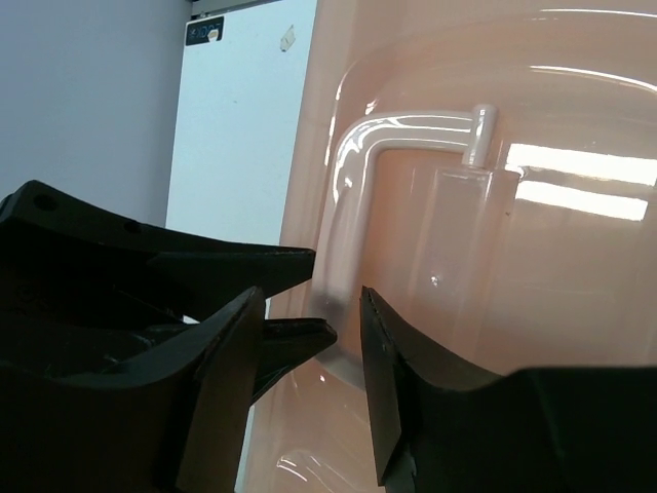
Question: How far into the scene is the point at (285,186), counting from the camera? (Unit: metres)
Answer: It's 0.513 m away.

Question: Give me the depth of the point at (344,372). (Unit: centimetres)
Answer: I'd estimate 16.9 cm.

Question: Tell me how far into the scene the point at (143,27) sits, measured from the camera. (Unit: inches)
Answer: It's roughly 25.6 in from the lens.

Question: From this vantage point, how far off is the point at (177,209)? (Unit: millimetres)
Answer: The point at (177,209) sits about 701 mm away.

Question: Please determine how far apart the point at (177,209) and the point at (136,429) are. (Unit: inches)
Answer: It's about 27.5 in.

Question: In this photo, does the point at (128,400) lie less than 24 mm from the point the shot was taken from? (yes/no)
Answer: No.

